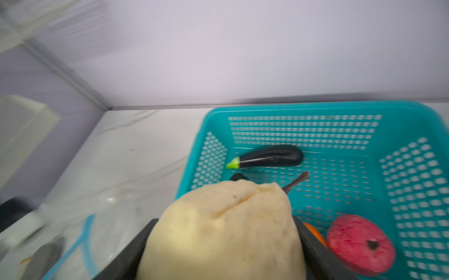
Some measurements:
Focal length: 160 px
Q1. From this camera angle, which side of the pink food near 359,244 should you avoid searching to find the eggplant: left or right?
A1. right

Q2. Using a camera frame where z increases straight out from the lens, is the z value of the eggplant smaller than that of the pink food near 359,244?
A2. no

Q3. Suppose the photo is turned upside down. Does the eggplant end up nearer the bottom than the pink food near 359,244?
A3. yes

Q4. If the image were flipped vertically, which would be further left, the pink food near 359,244 or the eggplant?
A4. the eggplant

Q5. With only the camera's flash lighting them and equally reflective surfaces, which should I tell someone will look brighter, the pink food near 359,244 or the cream food near 226,230?
A5. the cream food

Q6. Suppose the cream food near 226,230 and the eggplant traded spots. Would the cream food near 226,230 then be nearer the camera than the eggplant?
A6. no

